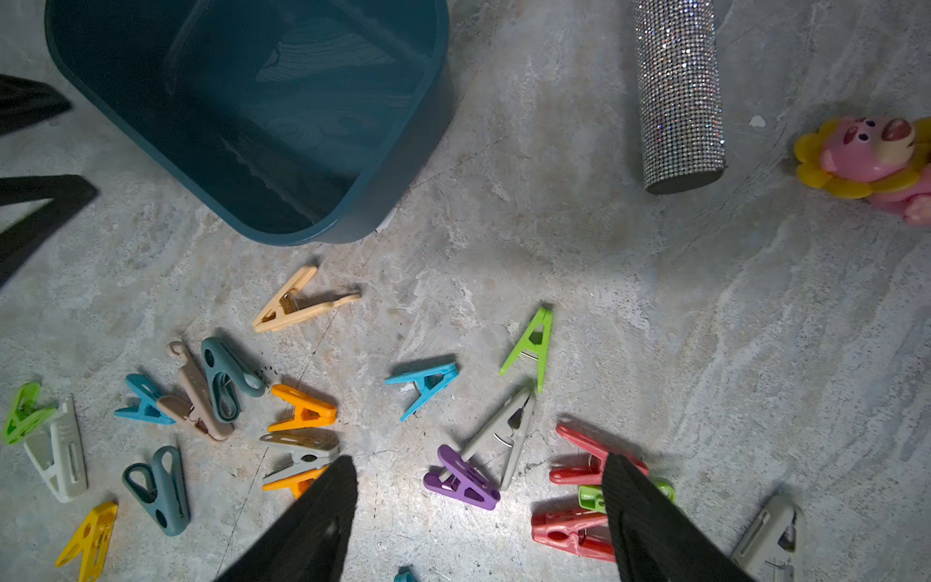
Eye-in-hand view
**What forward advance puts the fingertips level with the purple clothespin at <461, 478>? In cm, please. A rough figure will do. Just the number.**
7

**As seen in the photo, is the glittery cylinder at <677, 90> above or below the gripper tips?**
above

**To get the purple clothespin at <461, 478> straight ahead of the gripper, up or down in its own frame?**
down

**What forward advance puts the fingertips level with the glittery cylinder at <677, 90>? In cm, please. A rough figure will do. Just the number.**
14

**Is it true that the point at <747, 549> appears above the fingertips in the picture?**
no

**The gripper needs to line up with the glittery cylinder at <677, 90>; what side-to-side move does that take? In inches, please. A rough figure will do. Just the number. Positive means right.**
+4

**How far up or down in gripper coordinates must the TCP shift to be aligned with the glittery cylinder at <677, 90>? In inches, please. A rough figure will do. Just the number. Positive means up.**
+4

